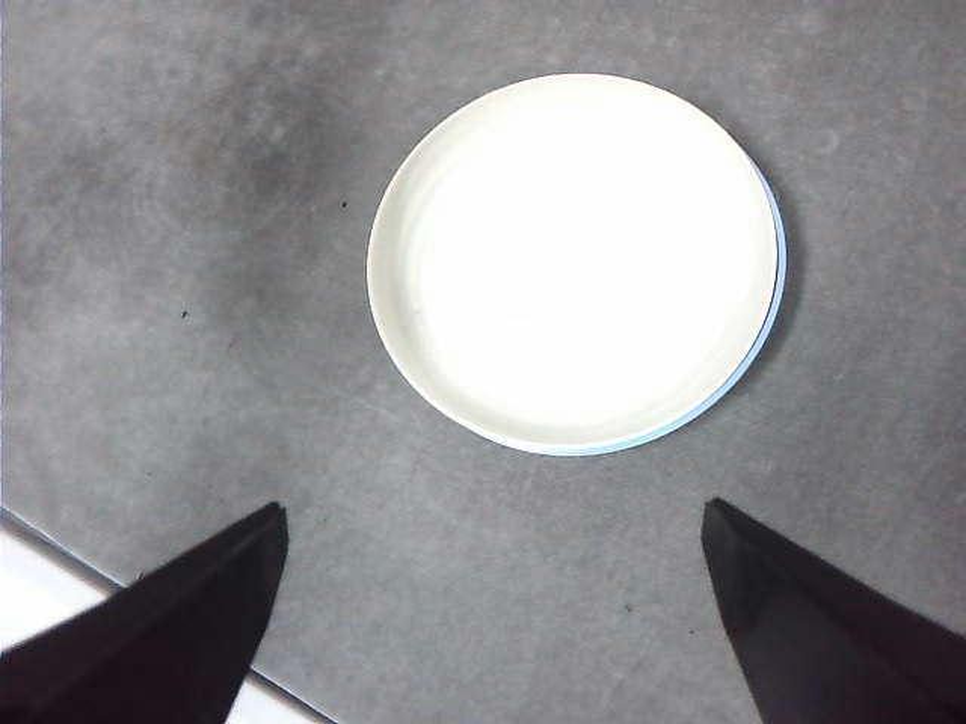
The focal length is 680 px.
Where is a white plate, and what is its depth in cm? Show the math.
Position in the image: (575, 270)
Edges: (434, 405), (715, 124)
Size in pixels = √((715 − 434)² + (405 − 124)²) = 397 px
Real size ≈ 20.2 cm
Distance from the camera = focal length × real size ÷ size in pixels = 680 × 20.2 ÷ 397 = 34.6 cm
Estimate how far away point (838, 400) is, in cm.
31.7
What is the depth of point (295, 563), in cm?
35.9
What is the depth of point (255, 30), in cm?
48.5
